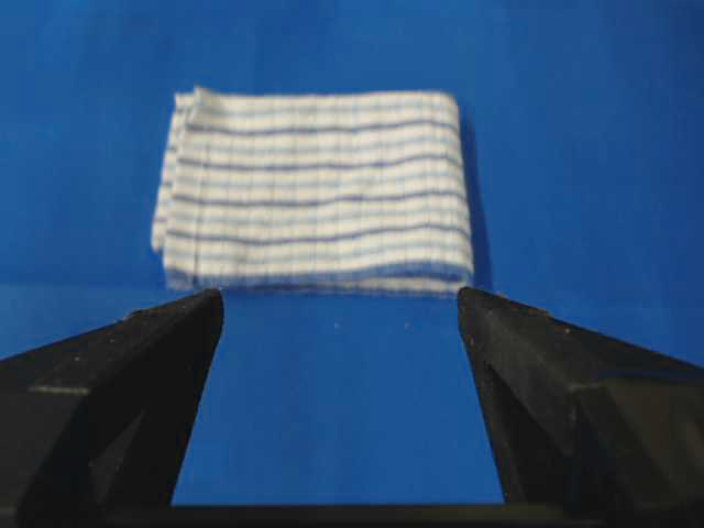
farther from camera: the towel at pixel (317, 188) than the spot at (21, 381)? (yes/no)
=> Yes
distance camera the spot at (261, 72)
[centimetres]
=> 47.5 centimetres
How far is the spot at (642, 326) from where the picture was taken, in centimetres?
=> 39.3 centimetres
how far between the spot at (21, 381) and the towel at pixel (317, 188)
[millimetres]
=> 328 millimetres
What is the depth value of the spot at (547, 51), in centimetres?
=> 49.9 centimetres
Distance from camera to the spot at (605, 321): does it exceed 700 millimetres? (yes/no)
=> No
